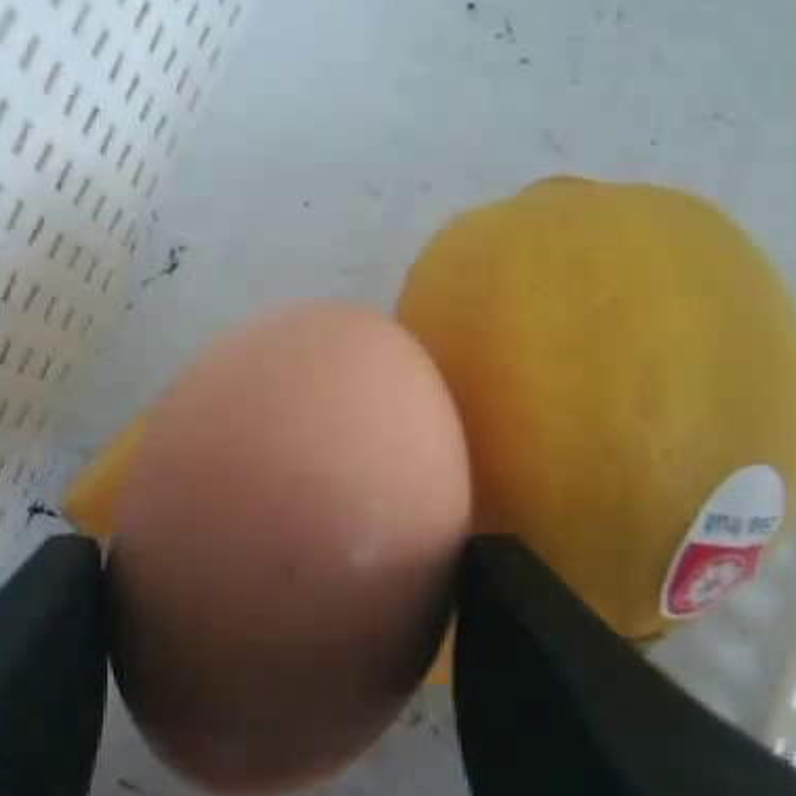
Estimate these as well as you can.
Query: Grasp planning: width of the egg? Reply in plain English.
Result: A grasp on the egg requires a jaw opening of about 38 millimetres.
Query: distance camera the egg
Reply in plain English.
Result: The distance from the camera to the egg comes out to 105 millimetres.
